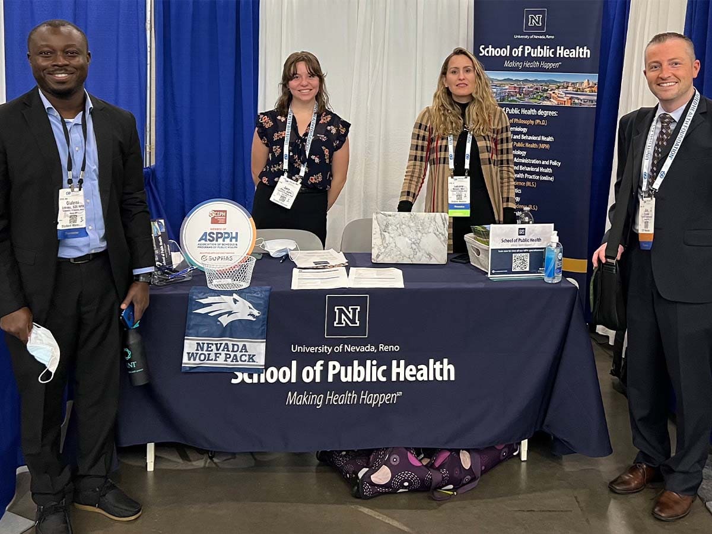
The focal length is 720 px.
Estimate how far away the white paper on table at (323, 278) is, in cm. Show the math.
Edges: (291, 279), (348, 277)
Physical size ≈ 21.0 cm
Size in the image = √((348 - 291)² + (279 - 277)²) = 57 px
Distance from the camera = focal length · physical size / size in the image = 720 · 21.0 / 57 = 265.3 cm
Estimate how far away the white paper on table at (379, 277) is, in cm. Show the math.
Edges: (348, 277), (403, 277)
Physical size ≈ 20.8 cm
Size in the image = 403 - 348 = 55 px
Distance from the camera = focal length · physical size / size in the image = 720 · 20.8 / 55 = 272.3 cm
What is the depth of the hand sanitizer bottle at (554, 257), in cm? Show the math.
Edges: (554, 230), (552, 283)
Physical size ≈ 19.8 cm
Size in the image = √((554 - 552)² + (283 - 230)²) = 53 px
Distance from the camera = focal length · physical size / size in the image = 720 · 19.8 / 53 = 269.0 cm
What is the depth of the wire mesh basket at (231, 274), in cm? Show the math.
Edges: (205, 277), (255, 261)
Physical size ≈ 19.0 cm
Size in the image = √((255 - 205)² + (277 - 261)²) = 52 px
Distance from the camera = focal length · physical size / size in the image = 720 · 19.0 / 52 = 263.1 cm
